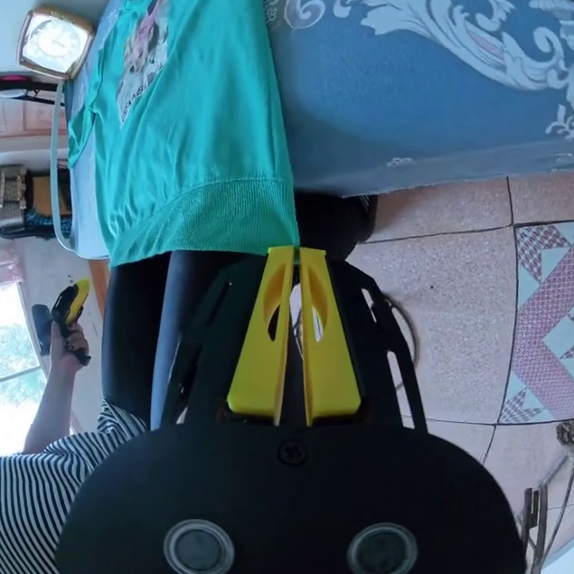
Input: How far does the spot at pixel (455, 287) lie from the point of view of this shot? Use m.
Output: 0.733 metres
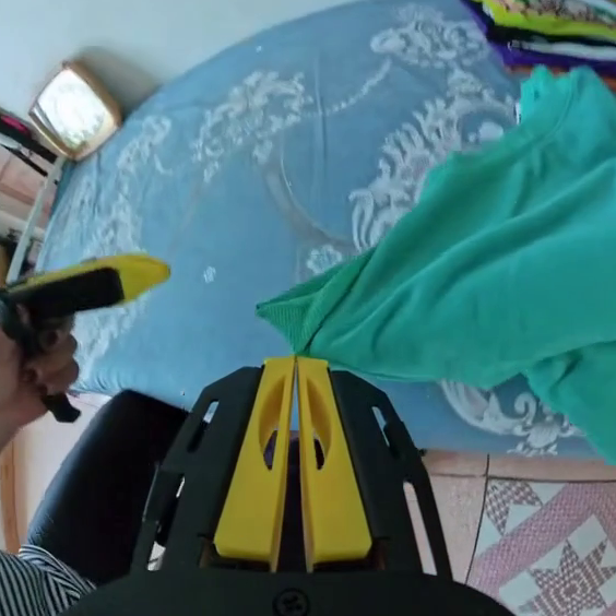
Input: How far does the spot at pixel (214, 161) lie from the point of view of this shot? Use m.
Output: 0.666 metres
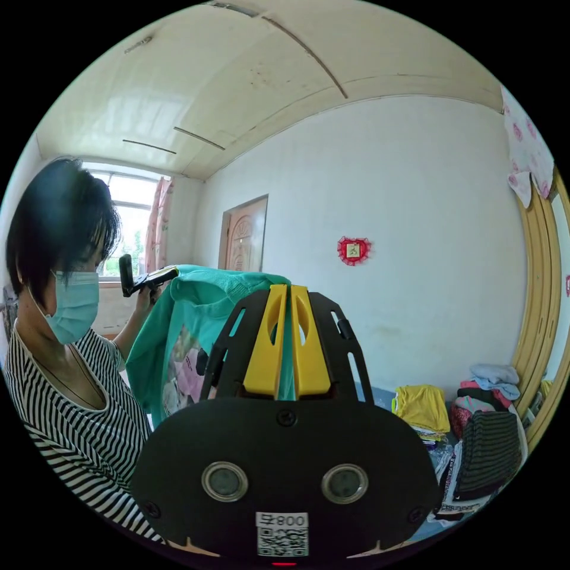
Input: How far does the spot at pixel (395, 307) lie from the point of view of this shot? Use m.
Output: 1.282 metres
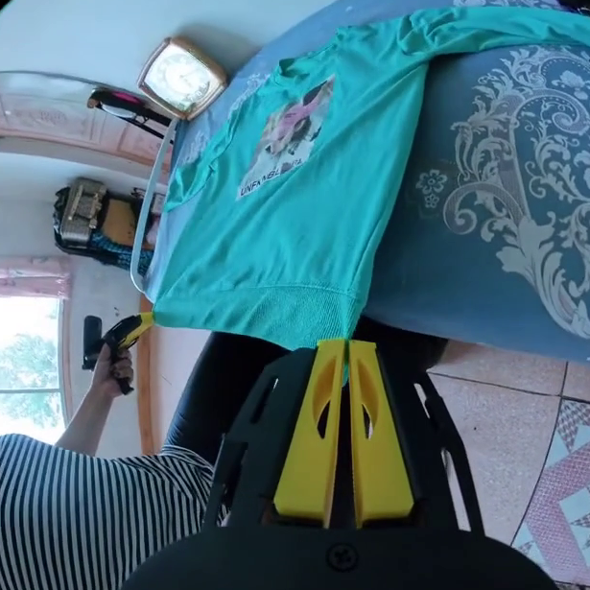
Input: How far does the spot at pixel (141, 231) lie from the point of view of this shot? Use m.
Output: 1.380 metres
